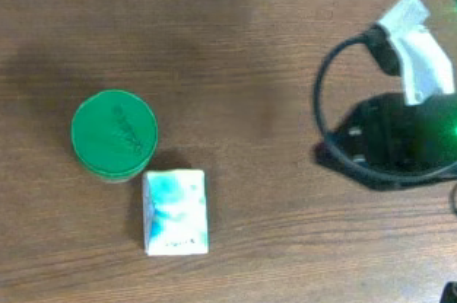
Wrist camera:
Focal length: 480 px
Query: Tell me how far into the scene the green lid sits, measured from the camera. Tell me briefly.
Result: About 0.363 meters from the camera.
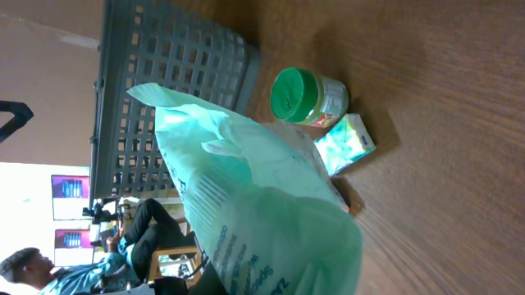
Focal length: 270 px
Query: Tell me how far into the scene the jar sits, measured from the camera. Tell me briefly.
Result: About 0.308 meters from the camera.
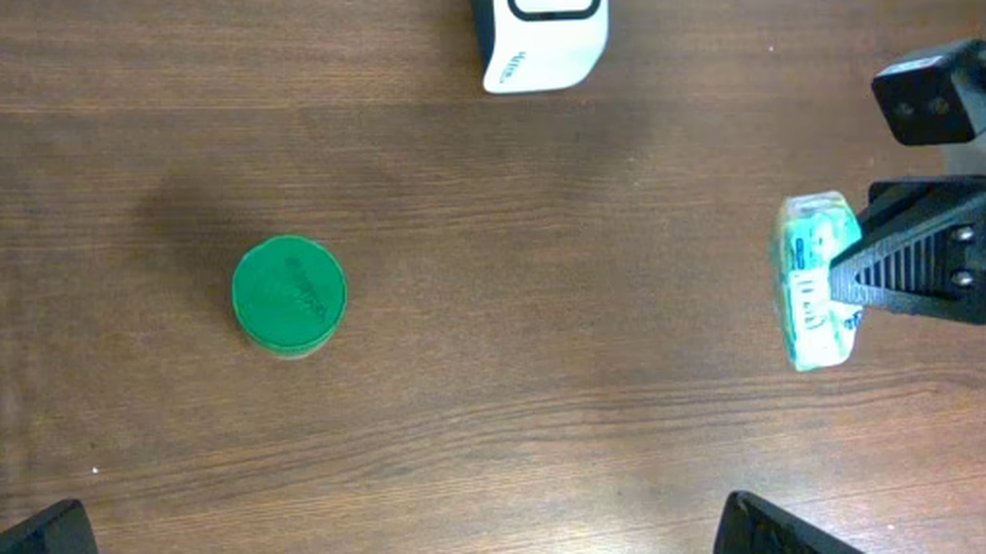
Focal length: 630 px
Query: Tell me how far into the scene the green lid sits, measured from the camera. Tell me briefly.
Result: About 0.363 meters from the camera.
